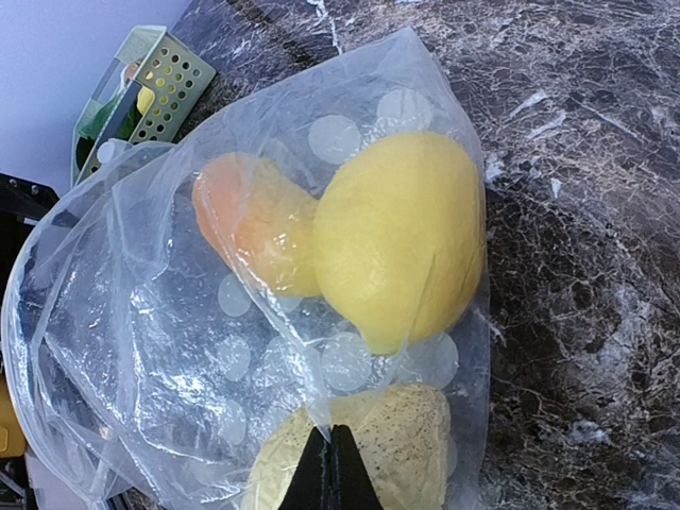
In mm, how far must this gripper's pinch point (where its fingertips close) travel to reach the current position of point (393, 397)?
32

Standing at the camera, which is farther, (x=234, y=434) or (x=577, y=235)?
(x=234, y=434)

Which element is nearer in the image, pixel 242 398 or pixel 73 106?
pixel 242 398

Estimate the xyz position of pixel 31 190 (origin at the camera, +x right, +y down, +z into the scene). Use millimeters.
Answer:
(-208, -45, 191)

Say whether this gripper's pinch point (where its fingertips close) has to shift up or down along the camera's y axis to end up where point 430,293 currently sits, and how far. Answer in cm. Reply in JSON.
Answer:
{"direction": "up", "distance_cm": 4.0}

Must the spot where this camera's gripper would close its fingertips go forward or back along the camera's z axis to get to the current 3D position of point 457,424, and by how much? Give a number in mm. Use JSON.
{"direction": "forward", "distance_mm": 40}

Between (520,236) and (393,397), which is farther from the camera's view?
(520,236)

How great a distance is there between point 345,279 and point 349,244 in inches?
0.46

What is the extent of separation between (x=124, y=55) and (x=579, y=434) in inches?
27.76

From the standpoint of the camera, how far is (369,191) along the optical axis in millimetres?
124

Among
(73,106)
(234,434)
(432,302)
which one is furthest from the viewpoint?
(73,106)

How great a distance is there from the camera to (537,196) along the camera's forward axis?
139 mm

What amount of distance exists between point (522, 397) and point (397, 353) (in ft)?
0.183

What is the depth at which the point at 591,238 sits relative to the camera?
0.121 metres

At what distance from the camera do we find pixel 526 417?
119 mm

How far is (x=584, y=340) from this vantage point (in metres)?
0.113

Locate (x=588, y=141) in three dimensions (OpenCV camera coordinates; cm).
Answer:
(11.5, -5.1, 12.9)

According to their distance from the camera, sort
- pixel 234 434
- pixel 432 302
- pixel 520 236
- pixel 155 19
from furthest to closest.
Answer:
pixel 155 19 → pixel 234 434 → pixel 520 236 → pixel 432 302

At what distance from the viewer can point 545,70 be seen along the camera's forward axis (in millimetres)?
147

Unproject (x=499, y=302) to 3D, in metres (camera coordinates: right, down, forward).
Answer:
(0.070, 0.019, 0.139)

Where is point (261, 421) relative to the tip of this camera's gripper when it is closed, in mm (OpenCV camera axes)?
(-38, 39, 91)

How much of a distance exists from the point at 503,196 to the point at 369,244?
0.076 metres

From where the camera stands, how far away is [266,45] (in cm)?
31.7

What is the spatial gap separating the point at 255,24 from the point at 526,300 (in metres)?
0.390

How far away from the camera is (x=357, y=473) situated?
0.068 meters

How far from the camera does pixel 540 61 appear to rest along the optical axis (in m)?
0.150

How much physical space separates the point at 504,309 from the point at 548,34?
15.1 cm
